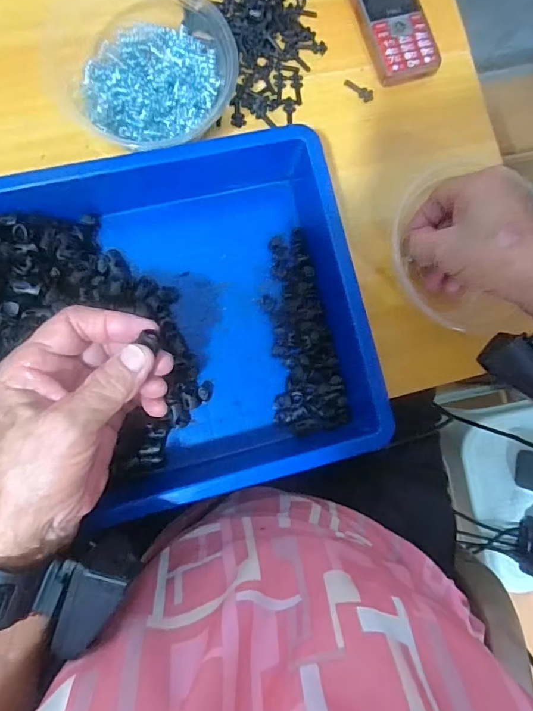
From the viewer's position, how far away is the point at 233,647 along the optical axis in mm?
227

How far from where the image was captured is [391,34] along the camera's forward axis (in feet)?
1.282

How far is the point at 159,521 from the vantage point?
1.391 ft

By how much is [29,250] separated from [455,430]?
0.576m

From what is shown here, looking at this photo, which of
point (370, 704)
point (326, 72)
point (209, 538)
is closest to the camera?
point (370, 704)

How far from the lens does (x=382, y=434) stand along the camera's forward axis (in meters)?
0.319

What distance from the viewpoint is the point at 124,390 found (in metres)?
0.247

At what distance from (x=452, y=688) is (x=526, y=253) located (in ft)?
0.820

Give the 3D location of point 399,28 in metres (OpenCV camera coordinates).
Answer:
(0.120, -0.294, 0.392)

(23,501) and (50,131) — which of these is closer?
(23,501)

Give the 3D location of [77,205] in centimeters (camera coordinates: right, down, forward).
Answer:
(-14.9, -11.8, 34.9)

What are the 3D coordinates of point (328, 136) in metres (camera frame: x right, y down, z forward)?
(0.056, -0.198, 0.394)

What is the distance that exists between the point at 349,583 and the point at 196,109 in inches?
14.16

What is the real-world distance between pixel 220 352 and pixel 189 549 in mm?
158

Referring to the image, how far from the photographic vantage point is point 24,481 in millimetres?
225

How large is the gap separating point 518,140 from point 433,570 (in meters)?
1.028

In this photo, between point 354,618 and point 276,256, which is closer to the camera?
point 354,618

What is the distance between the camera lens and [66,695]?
23.0cm

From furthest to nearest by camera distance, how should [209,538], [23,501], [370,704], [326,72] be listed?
1. [326,72]
2. [209,538]
3. [23,501]
4. [370,704]

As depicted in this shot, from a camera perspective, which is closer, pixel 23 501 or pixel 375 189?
pixel 23 501

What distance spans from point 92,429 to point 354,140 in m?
0.331

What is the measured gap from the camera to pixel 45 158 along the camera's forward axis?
0.376 m

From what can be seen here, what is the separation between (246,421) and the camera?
0.368 m
